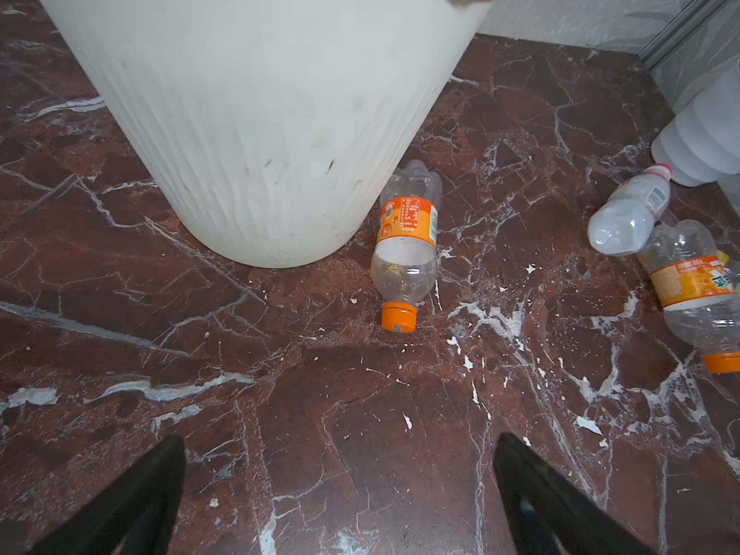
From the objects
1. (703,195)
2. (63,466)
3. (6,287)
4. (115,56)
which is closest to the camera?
(115,56)

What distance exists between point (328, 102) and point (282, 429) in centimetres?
23.0

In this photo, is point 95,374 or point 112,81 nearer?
point 112,81

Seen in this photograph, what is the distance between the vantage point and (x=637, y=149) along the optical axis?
0.531 m

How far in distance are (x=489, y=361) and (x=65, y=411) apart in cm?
36.7

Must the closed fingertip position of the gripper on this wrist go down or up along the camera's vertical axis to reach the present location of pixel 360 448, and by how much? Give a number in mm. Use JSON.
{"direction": "down", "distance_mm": 86}

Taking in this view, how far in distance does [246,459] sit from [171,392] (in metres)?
0.079

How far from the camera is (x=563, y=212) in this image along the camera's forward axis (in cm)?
43.5

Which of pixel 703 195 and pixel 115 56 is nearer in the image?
pixel 115 56

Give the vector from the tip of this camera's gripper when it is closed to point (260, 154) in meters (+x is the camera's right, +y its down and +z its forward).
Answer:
(-0.045, -0.107, 0.054)

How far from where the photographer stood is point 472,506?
27.6cm

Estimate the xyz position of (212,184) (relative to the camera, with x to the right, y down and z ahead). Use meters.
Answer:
(-0.093, -0.051, 0.174)

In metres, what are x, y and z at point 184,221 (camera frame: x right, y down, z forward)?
(-0.169, -0.047, 0.266)

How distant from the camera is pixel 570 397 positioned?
34.0 cm

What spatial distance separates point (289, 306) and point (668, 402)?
419 millimetres

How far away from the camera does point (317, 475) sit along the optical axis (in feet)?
0.815

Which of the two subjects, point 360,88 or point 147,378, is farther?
point 147,378

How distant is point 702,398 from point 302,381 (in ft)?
1.467

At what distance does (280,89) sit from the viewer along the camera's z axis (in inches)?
4.61

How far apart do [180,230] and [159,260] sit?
3.4cm

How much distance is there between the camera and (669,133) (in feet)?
1.668

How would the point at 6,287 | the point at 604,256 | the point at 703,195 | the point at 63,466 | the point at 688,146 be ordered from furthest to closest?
the point at 703,195
the point at 688,146
the point at 604,256
the point at 6,287
the point at 63,466

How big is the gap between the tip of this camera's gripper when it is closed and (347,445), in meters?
0.187

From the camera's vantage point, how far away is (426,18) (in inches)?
4.37

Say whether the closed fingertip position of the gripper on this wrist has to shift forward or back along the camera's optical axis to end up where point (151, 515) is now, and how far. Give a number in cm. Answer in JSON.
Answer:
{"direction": "back", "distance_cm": 1.8}

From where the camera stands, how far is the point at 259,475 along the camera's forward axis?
0.775ft

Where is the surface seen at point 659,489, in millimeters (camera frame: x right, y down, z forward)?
(277, 192, 332)
